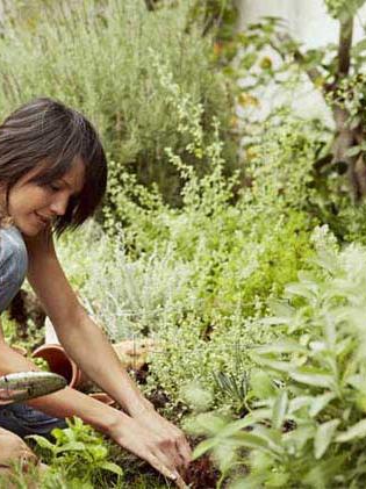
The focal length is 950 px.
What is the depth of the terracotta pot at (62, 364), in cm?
312.7
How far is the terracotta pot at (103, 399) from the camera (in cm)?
282.6
